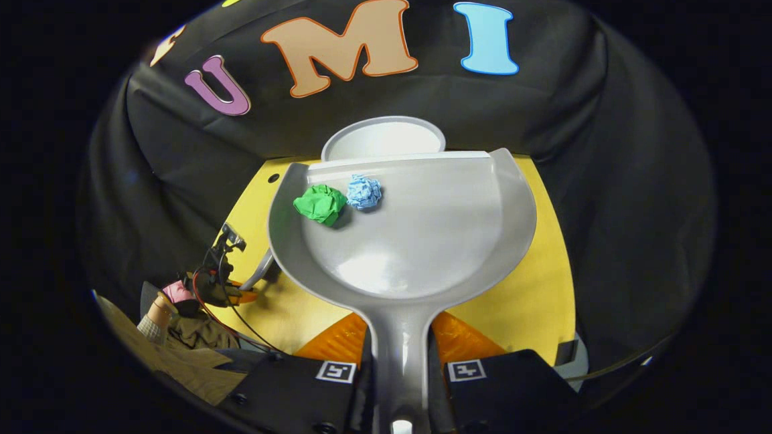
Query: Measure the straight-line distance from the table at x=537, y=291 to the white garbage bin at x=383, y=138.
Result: It's about 50.6 centimetres.
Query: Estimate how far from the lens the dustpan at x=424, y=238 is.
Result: I'd estimate 15.6 centimetres.
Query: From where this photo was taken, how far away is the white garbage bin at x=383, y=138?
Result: The white garbage bin at x=383, y=138 sits about 43.5 centimetres away.
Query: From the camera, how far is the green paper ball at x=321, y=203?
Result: Roughly 16.3 centimetres from the viewpoint.
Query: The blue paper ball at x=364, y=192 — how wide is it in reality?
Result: roughly 3.1 centimetres
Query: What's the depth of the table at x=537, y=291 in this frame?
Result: I'd say 36.1 centimetres.
